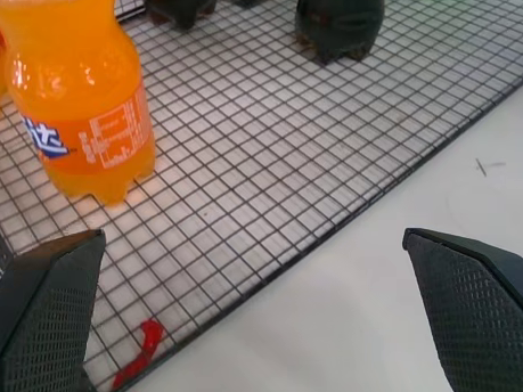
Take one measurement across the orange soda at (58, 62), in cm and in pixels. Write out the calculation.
Real span ≈ 5.7 cm
Endpoints: (6, 82), (128, 36)
Apparent span = √((128 − 6)² + (82 − 36)²) = 130 px
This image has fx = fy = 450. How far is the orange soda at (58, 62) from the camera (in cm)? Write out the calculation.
Distance = focal length × real span ÷ apparent span = 450 × 5.7 ÷ 130 = 19.7 cm
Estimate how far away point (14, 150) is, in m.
0.28
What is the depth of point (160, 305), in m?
0.21
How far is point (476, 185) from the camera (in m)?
0.24
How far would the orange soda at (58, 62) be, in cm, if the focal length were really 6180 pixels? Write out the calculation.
Distance = focal length × real span ÷ apparent span = 6180 × 5.7 ÷ 130 = 271.0 cm
